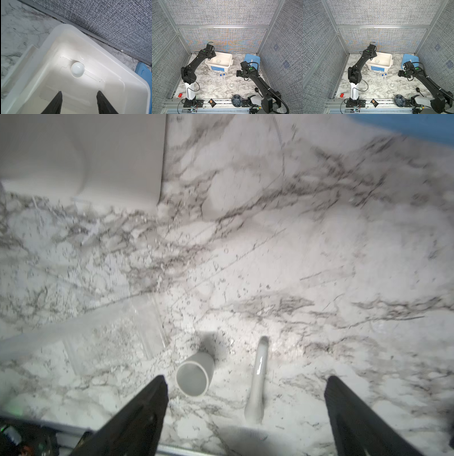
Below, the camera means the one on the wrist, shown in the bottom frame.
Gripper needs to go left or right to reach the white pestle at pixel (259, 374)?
Looks like right.
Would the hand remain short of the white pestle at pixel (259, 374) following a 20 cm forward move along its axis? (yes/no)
no
